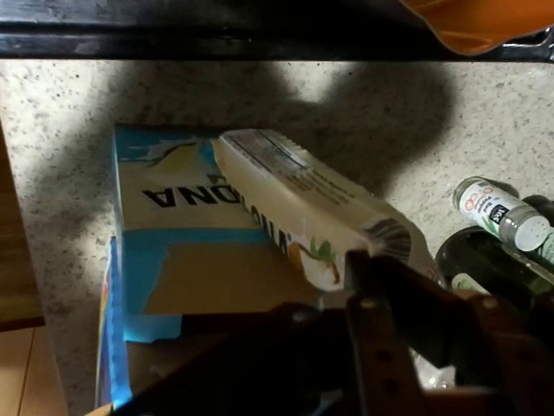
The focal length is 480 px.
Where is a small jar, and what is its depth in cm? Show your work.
Position in the image: (506, 216)
Endpoints: (456, 187), (544, 240)
Apparent size = sqrt((544 - 456)**2 + (240 - 187)**2) = 103 px
Actual size ~ 10.8 cm
Distance from the camera = focal length * actual size / apparent size = 480 * 10.8 / 103 = 50.3 cm
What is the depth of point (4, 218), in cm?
128.1
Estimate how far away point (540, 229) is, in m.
0.483
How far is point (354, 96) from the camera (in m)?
0.459
